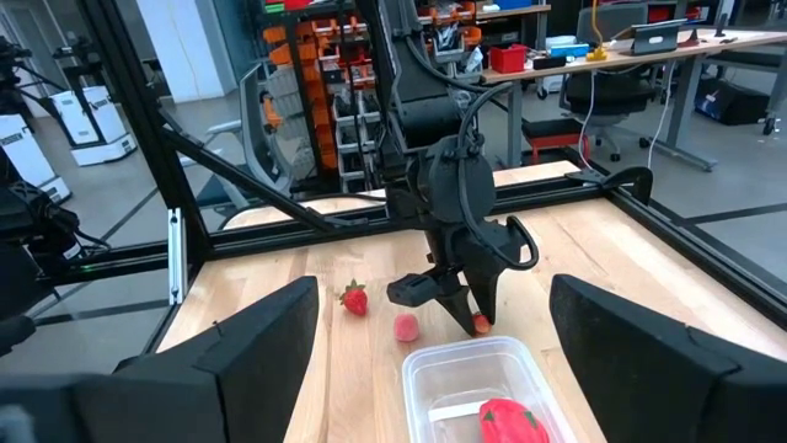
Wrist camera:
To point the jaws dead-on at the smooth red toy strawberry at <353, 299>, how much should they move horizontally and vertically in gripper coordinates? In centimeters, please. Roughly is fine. left 7 centimeters, down 22 centimeters
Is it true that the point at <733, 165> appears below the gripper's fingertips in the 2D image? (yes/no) no
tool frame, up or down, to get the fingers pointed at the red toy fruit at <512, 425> down
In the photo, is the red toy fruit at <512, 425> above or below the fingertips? below
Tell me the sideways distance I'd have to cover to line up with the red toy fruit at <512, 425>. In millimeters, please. right 83 millimeters
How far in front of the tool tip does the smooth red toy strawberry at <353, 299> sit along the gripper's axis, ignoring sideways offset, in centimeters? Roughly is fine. 35 centimeters
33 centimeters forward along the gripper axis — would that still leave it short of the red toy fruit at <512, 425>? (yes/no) no
